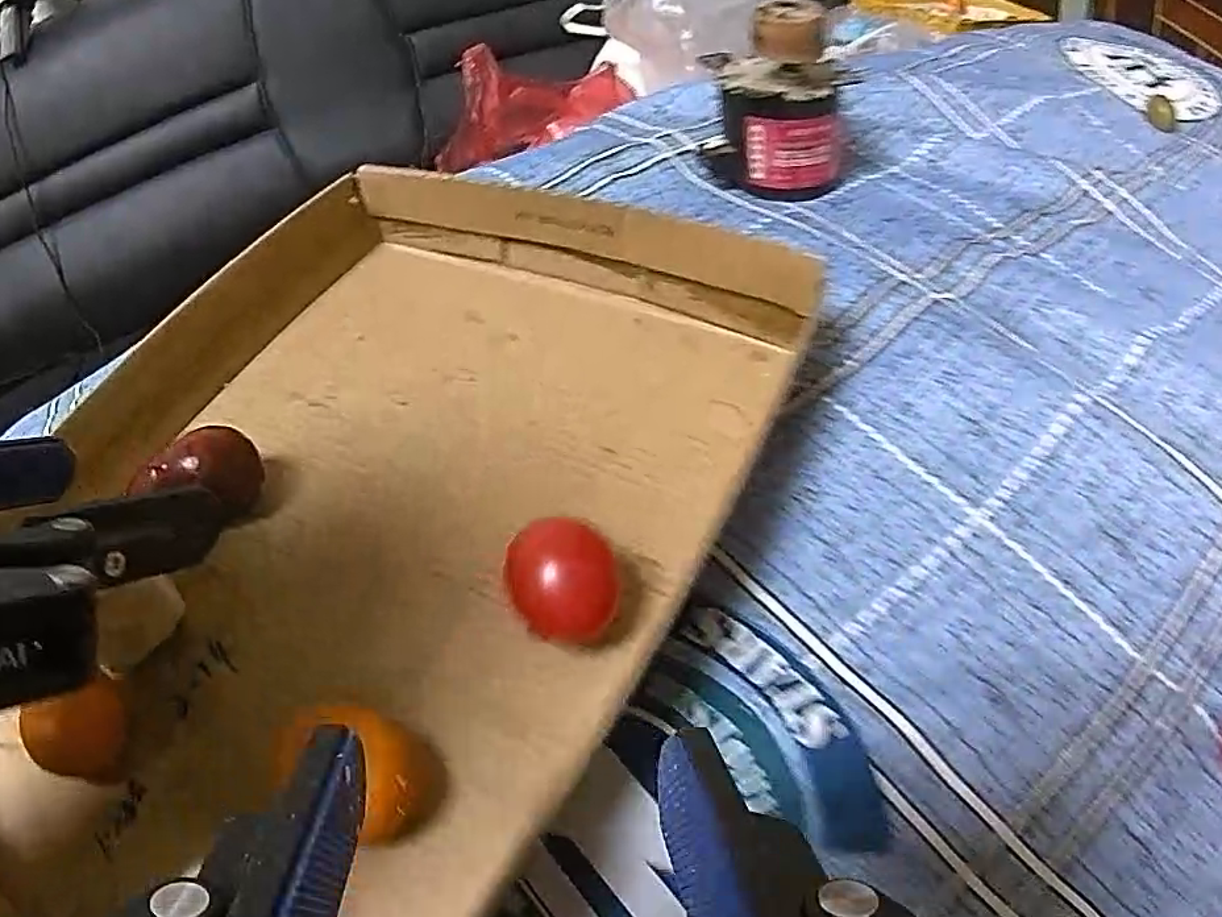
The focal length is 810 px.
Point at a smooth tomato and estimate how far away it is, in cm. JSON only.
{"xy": [561, 567], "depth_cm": 19.2}
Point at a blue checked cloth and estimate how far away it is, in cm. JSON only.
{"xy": [1065, 490], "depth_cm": 20.9}
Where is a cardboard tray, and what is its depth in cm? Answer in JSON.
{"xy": [444, 365], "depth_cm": 28.5}
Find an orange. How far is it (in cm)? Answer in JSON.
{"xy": [71, 734], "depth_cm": 19.1}
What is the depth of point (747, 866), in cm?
8.4
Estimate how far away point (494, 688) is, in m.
0.21
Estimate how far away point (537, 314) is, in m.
0.29
